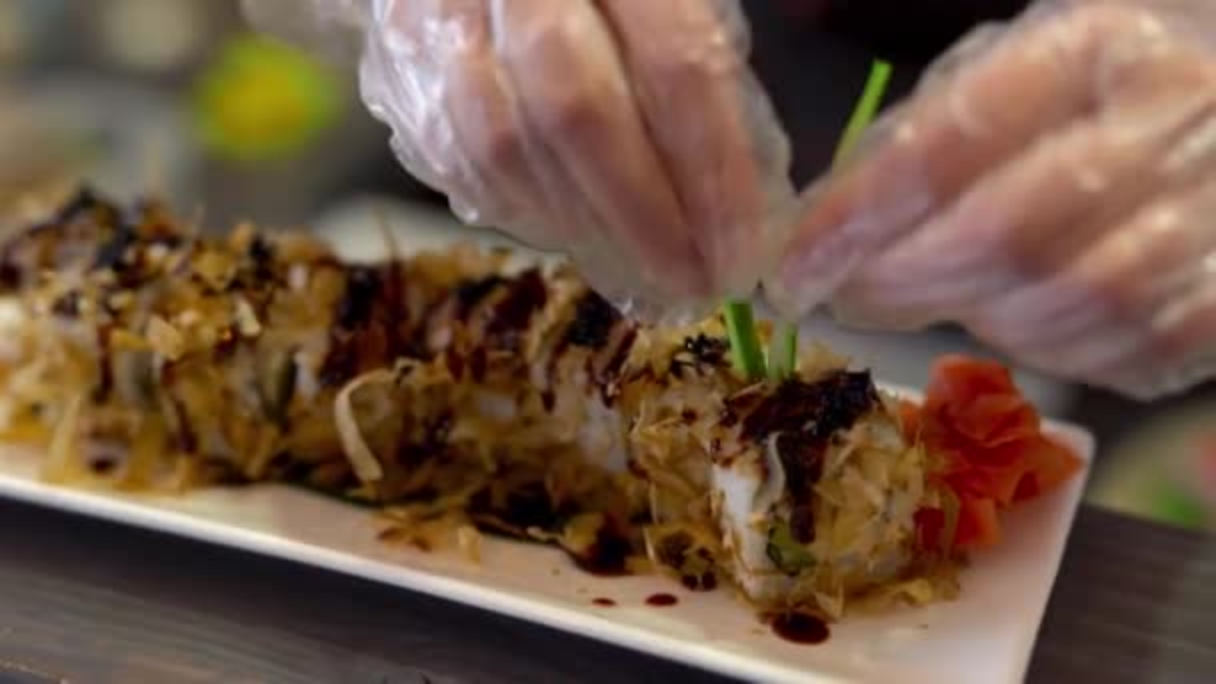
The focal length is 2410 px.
the green chive garnish at [787, 329] depth (from camera) ... 518 mm
